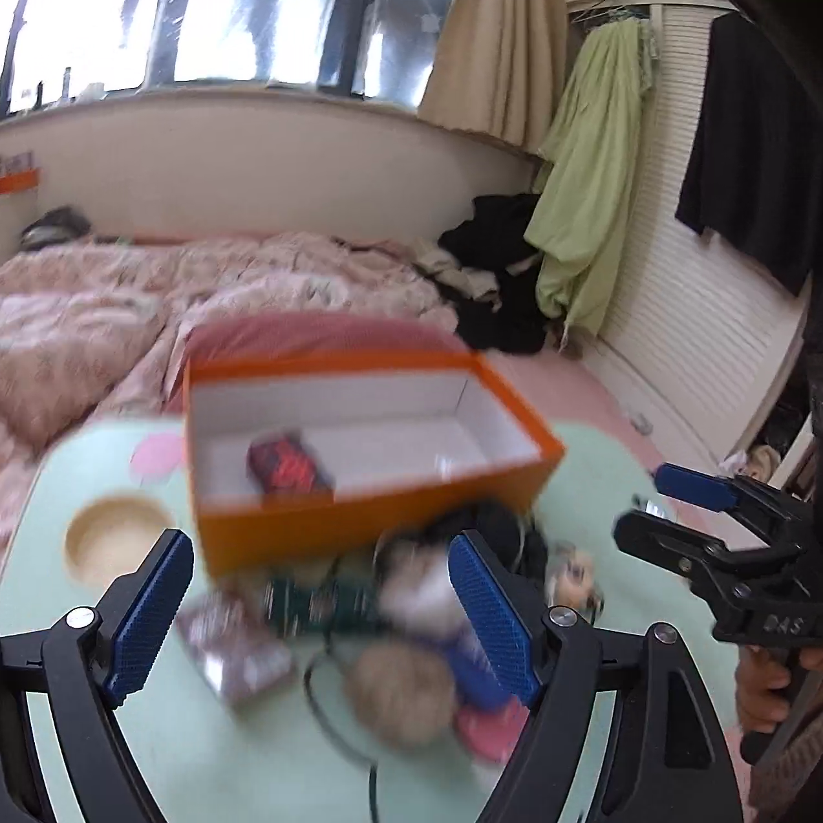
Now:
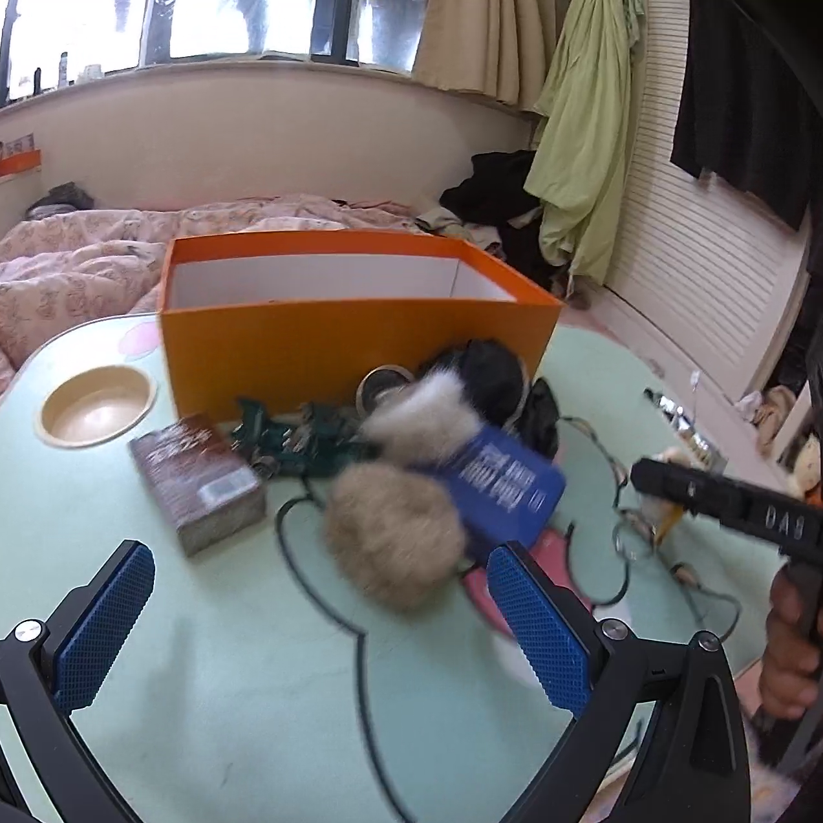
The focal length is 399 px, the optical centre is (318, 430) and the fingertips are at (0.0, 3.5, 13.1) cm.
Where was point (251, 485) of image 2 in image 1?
[287, 665]
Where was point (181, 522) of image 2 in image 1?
[229, 697]
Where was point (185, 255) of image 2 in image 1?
[202, 376]
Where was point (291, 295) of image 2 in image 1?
[307, 436]
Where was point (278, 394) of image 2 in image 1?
[301, 554]
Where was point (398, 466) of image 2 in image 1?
[407, 640]
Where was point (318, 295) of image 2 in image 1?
[333, 437]
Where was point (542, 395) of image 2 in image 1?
[535, 548]
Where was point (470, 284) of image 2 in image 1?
[476, 398]
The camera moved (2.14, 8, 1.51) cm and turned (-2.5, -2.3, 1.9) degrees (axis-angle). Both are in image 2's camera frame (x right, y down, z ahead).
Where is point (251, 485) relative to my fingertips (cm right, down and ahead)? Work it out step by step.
Match in image 1: (287, 665)
Lens distortion: too large to triangulate
Depth ≈ 15.2 cm
Right of the camera = (x − centre x) × depth ÷ focal length = (251 − 318) × 15.2 ÷ 399 = -2.6 cm
Down from the camera = (y − centre y) × depth ÷ focal length = (485 − 430) × 15.2 ÷ 399 = 2.1 cm
From the fingertips = (right, down, depth) − fingertips = (-2.6, 2.1, 15.2) − (0.0, 3.5, 13.1) = (-2.6, -1.4, 2.1) cm
Is that point where the fingertips would close? no
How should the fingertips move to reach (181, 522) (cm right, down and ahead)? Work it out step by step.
Match in image 1: (229, 697)
Lens distortion: too large to triangulate
Depth ≈ 13.7 cm
Right of the camera ≈ -5.0 cm
Down from the camera ≈ 3.3 cm
From the fingertips = (right, down, depth) − fingertips = (-5.0, 3.3, 13.7) − (0.0, 3.5, 13.1) = (-5.0, -0.2, 0.6) cm
Is that point where the fingertips would close? maybe
